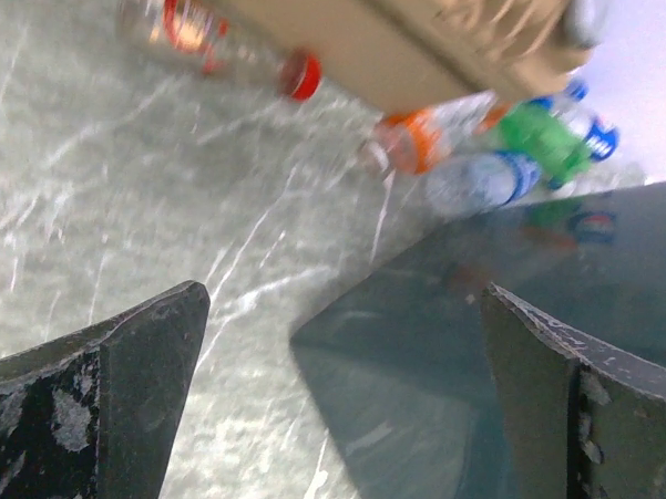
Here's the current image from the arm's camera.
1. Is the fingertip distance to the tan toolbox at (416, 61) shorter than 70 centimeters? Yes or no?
yes
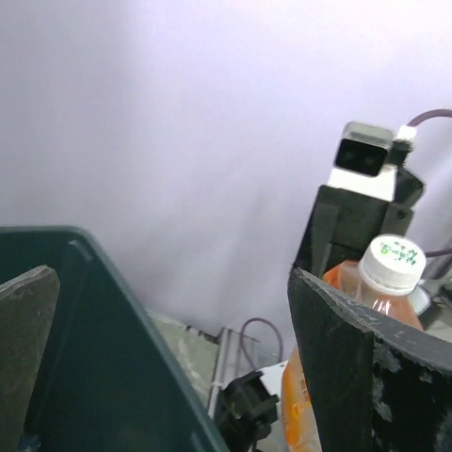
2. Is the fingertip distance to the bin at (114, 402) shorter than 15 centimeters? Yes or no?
no
